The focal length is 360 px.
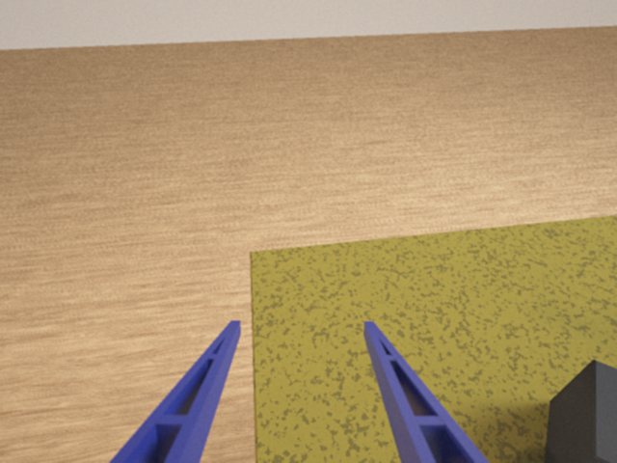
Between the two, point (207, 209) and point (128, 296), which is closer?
point (128, 296)

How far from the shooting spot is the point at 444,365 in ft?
0.907

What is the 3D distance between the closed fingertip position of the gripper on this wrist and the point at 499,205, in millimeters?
1886

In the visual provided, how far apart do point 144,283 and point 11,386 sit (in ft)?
1.607

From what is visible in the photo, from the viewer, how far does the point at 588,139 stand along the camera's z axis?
228.1 cm

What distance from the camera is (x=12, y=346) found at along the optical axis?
1198 mm

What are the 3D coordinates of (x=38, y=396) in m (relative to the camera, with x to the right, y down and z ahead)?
(-0.813, 0.497, 1.073)

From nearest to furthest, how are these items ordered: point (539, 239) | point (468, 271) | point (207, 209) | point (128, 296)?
point (468, 271) → point (539, 239) → point (128, 296) → point (207, 209)

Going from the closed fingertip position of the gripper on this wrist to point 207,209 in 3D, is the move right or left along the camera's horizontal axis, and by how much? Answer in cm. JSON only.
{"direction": "left", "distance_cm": 49.1}

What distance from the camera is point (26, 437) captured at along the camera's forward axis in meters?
0.991

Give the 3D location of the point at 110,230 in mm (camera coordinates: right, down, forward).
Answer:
(-909, -7, 1637)

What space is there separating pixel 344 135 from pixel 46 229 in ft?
5.606

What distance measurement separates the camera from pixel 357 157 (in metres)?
2.116

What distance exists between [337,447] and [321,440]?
0.011 meters

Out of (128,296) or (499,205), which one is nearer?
(128,296)

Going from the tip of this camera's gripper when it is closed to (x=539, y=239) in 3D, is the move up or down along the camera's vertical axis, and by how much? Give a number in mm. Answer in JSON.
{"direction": "up", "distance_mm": 30}

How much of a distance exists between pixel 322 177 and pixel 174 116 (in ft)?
4.296

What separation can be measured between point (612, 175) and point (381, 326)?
2.358 metres

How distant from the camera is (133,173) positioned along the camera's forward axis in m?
1.995

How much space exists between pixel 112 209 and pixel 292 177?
92.0 cm

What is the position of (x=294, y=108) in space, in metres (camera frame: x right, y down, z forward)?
(-0.104, -0.912, 2.648)

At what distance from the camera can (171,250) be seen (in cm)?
153.8

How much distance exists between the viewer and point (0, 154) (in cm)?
214.9

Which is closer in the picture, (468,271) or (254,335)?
(254,335)

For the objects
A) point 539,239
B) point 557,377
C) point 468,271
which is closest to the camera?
point 557,377

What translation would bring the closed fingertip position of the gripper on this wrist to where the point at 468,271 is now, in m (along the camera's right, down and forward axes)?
(0.158, 0.000, 0.203)

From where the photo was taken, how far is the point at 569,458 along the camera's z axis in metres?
0.199
